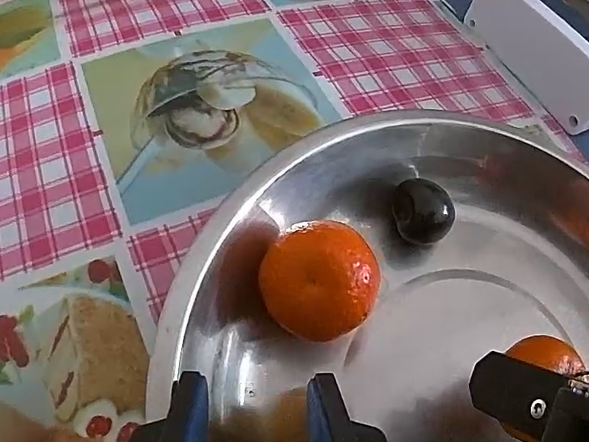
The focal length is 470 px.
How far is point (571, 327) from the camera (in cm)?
17.2
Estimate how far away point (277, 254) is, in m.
0.149
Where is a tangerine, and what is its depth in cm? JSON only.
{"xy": [318, 277], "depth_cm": 14.1}
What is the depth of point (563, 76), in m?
0.223
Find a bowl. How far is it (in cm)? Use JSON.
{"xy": [543, 249], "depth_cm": 18.7}
